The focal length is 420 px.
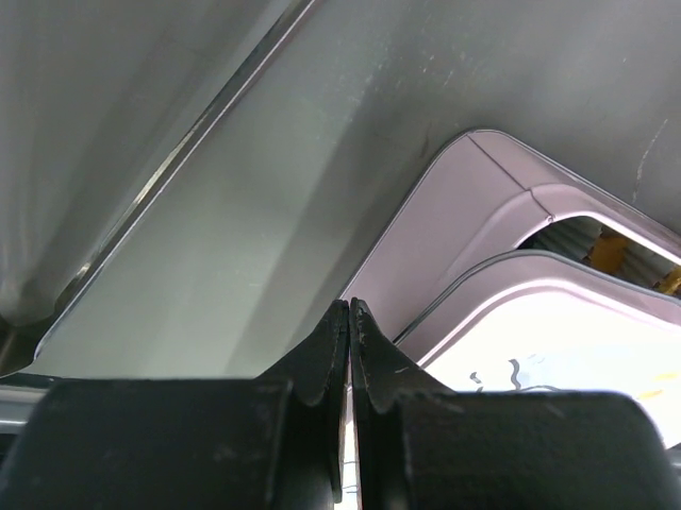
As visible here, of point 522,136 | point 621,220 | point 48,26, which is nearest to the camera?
point 48,26

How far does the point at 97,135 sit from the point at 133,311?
3.08 inches

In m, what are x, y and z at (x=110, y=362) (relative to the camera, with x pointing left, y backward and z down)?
(0.109, -0.191, 0.050)

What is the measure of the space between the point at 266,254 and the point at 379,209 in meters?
0.05

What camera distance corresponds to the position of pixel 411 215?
0.525 feet

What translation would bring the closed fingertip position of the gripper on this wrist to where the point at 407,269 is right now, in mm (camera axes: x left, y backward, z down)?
(-21, -3, -14)

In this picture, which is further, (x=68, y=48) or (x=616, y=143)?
(x=616, y=143)

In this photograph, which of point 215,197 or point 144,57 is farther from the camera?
point 215,197

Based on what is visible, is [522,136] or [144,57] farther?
[522,136]

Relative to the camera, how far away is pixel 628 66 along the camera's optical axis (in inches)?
5.98

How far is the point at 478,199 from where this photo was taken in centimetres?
13.1

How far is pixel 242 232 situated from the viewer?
162mm

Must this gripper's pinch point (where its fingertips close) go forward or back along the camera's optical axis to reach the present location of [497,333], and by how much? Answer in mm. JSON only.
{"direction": "back", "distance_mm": 28}

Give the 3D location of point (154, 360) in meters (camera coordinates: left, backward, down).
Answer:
(0.091, -0.196, 0.050)

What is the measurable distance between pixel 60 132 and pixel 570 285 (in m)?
0.15

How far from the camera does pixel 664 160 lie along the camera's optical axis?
0.18 meters

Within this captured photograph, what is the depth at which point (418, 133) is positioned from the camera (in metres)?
0.15

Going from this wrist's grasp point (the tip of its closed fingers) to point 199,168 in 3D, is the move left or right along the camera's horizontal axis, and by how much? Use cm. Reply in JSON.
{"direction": "left", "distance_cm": 5.1}

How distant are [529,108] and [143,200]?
0.14 metres

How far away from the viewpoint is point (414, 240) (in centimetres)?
15.3

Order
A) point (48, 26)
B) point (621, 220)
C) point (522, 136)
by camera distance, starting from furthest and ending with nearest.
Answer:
point (522, 136) > point (621, 220) > point (48, 26)

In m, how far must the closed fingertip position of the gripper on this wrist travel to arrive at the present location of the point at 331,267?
0.04

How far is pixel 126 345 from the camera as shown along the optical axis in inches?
7.33

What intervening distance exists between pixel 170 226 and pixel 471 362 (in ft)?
0.38

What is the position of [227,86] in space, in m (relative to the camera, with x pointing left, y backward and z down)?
(0.037, -0.127, -0.052)

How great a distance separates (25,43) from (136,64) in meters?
0.03

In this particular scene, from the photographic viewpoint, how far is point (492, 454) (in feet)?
0.10
